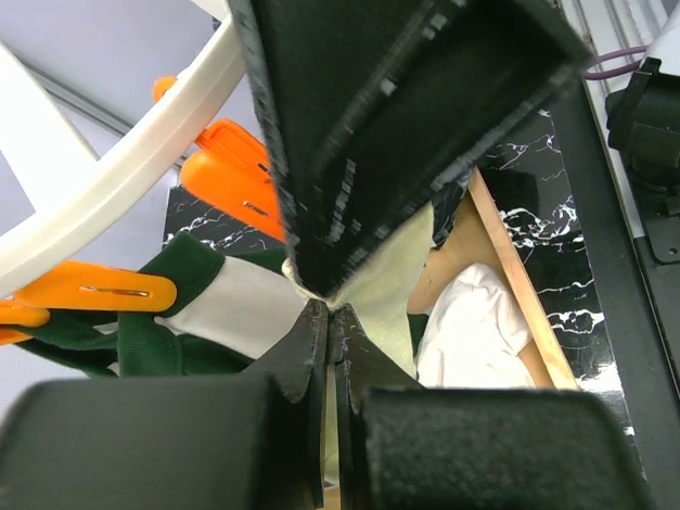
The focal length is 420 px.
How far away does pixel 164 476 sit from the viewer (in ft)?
0.096

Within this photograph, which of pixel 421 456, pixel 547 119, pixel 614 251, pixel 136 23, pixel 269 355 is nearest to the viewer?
pixel 421 456

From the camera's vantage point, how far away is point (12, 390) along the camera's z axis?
58.2 cm

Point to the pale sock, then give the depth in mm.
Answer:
[386, 304], 150 mm

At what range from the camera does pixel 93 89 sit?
0.716 metres

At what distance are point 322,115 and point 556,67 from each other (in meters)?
0.042

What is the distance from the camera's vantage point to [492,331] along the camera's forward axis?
43.1 centimetres

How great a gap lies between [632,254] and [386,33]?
45.2cm

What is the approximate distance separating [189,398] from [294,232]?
7.0 cm

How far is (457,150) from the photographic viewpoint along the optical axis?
0.085 meters

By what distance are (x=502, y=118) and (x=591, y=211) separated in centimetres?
44.5

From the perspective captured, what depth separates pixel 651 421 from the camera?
1.232 feet

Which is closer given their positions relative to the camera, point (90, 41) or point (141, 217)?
point (90, 41)

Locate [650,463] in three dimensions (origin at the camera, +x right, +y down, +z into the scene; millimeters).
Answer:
(272, 183, 366)

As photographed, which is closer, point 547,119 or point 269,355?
point 269,355

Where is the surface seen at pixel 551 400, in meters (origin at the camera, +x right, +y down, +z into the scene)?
(0.017, 0.012, 0.033)

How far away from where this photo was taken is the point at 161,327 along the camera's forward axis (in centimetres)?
19.1

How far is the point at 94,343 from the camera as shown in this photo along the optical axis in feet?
0.589
